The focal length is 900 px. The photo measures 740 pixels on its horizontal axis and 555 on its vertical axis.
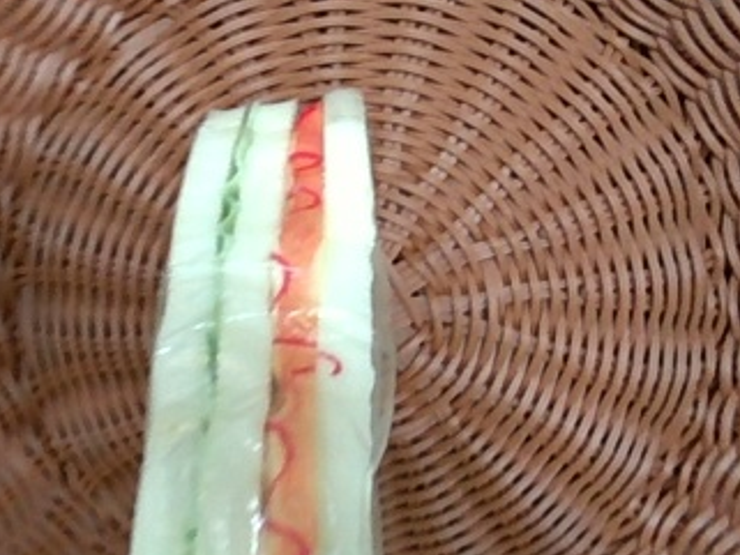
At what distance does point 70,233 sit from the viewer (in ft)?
0.879

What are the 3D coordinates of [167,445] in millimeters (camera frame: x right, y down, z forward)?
(-42, 34, 178)

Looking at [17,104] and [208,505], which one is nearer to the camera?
[208,505]

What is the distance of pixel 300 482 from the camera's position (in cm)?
17.6

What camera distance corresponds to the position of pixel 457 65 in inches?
10.49

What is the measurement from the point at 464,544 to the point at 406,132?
129 millimetres

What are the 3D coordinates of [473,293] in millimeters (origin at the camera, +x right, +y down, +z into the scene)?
(30, 5, 273)

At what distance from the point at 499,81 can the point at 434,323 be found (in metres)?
0.073

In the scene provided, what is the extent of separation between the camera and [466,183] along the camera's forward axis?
270mm

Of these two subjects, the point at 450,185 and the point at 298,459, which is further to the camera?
the point at 450,185

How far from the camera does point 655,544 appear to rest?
278 millimetres

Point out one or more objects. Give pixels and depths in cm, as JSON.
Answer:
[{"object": "basket", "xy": [614, 206], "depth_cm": 27.0}]

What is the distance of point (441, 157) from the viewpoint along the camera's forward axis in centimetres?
26.9

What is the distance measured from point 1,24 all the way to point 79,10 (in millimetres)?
23

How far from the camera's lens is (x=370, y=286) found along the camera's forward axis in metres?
0.196

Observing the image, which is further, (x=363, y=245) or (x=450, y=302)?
(x=450, y=302)

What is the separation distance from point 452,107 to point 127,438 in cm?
14.2

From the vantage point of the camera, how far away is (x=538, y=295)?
0.896ft
